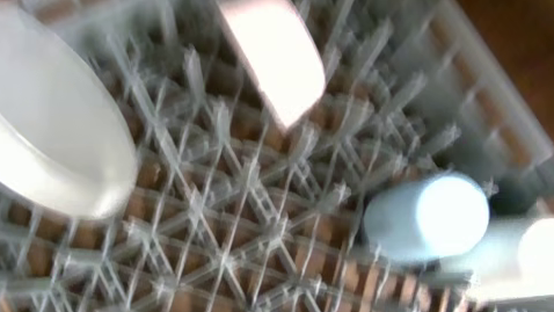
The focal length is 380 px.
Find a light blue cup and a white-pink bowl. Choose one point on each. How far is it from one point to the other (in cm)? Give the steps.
Light blue cup: at (425, 216), depth ≈ 28.1 cm
White-pink bowl: at (272, 48), depth ≈ 28.2 cm
Gap across the image ≈ 17.0 cm
Depth gap = 28.2 − 28.1 = 0.1 cm
Distance = √(gap across the image² + depth gap²) = √(17.0² + 0.1²) = 17.0 cm
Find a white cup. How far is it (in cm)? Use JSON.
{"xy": [534, 261], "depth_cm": 28.2}
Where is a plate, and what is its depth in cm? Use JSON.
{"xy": [21, 111], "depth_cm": 22.9}
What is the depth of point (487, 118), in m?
0.337
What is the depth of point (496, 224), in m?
0.313
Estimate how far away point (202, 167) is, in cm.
38.3
